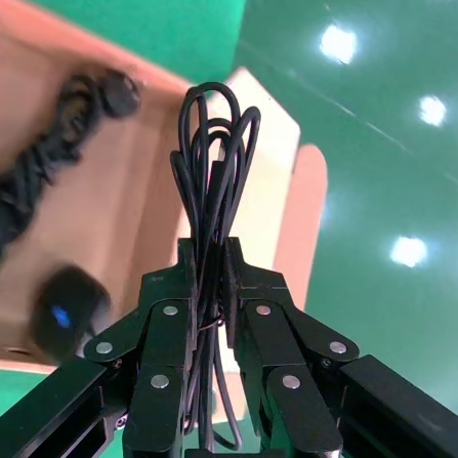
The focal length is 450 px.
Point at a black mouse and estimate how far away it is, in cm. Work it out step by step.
Position in the image: (73, 302)
Edges: (39, 346), (96, 280)
Span in pixels = √((96 - 39)² + (346 - 280)²) = 87 px
Actual span ≈ 6.4 cm
Depth = focal length · actual span / span in pixels = 450 · 6.4 / 87 = 33.1 cm
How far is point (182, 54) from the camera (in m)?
0.41
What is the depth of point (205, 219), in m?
0.15
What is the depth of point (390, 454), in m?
0.09
